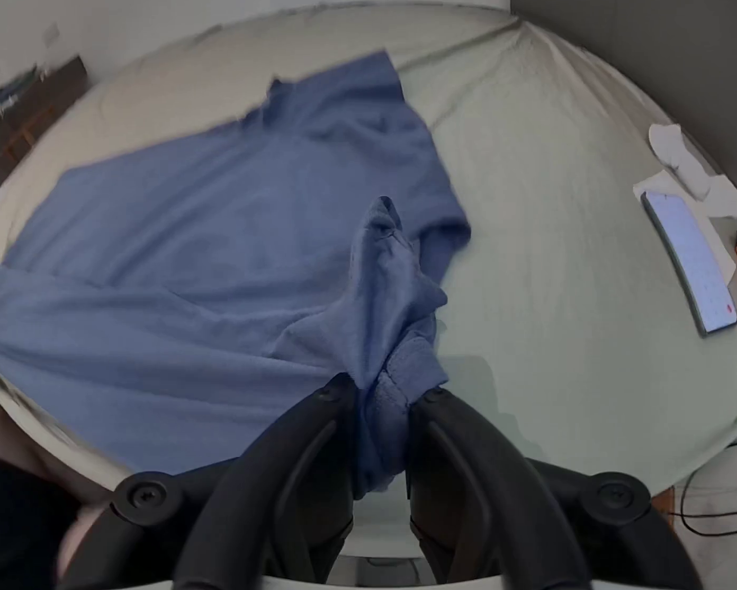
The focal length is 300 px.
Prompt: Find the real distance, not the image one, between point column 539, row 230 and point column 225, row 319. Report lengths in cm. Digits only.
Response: 23.6

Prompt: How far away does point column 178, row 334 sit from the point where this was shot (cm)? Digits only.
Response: 17.1

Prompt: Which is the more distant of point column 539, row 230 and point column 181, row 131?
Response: point column 181, row 131

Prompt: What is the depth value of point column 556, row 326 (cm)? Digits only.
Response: 17.4

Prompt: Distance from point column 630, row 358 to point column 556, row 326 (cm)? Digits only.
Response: 6.6

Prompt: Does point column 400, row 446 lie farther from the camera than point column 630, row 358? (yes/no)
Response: no

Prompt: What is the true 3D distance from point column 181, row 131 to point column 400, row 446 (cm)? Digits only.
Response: 48.0

